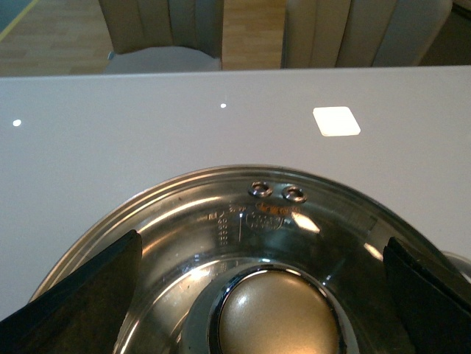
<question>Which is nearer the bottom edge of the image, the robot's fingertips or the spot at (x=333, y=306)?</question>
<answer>The spot at (x=333, y=306).</answer>
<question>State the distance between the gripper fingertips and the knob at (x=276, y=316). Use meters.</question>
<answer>0.024 m.</answer>
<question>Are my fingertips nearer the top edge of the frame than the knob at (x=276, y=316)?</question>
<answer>Yes.</answer>
